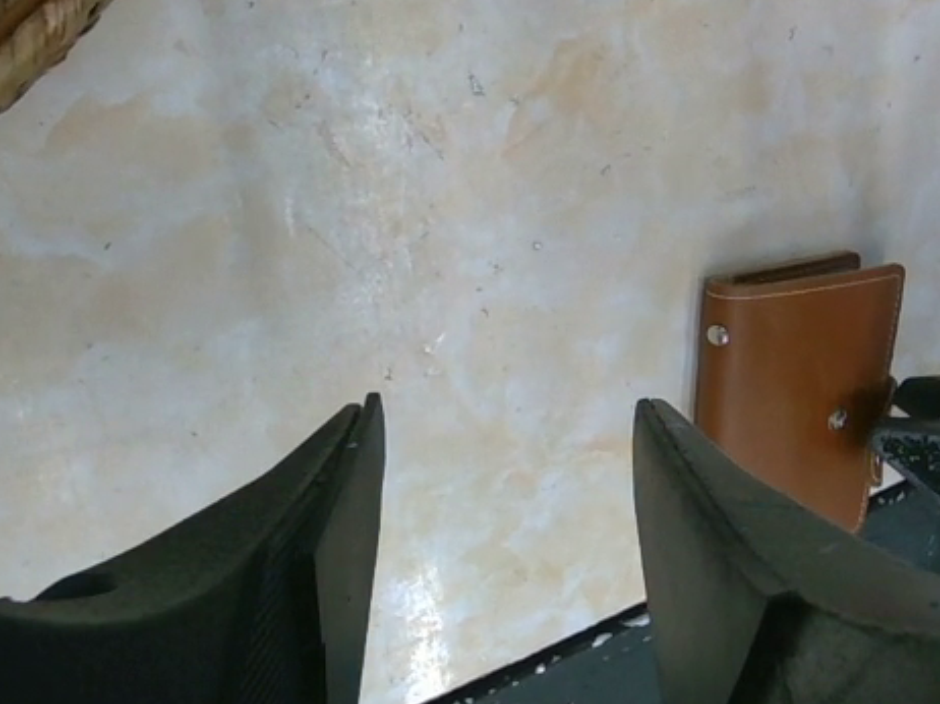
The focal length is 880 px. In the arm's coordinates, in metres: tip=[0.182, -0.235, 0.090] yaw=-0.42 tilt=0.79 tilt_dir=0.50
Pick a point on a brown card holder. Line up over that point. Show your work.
Brown card holder: at (800, 318)
Where the gripper would land: (339, 313)
Gap right in the picture ~ 0.145 m
Gap up in the picture ~ -0.018 m
Picture right, in the arm's axes = (cos(yaw), sin(yaw)) = (cos(-0.42), sin(-0.42)) = (0.913, -0.408)
Picture up, in the arm's axes = (-sin(yaw), cos(yaw)) = (0.408, 0.913)
Move = gap right * picture right + gap up * picture up = 0.145 * (0.913, -0.408) + (-0.018) * (0.408, 0.913) = (0.125, -0.076) m
New position = tip + move = (0.182, -0.235) + (0.125, -0.076) = (0.307, -0.311) m
Distance to move = sqrt(0.125**2 + (-0.076)**2) = 0.146 m
Lined up before the move (within 0.02 m)? 0.146 >= 0.02, so no
